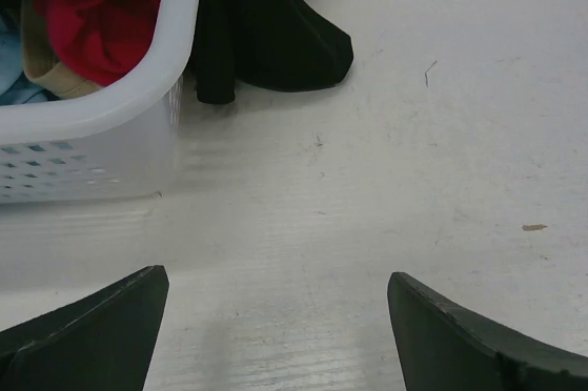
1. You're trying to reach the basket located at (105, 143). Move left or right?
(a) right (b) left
(b)
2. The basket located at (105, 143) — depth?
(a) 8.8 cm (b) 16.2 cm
(b)
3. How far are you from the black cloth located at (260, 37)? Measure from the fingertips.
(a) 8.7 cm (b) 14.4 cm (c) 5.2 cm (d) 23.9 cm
(b)
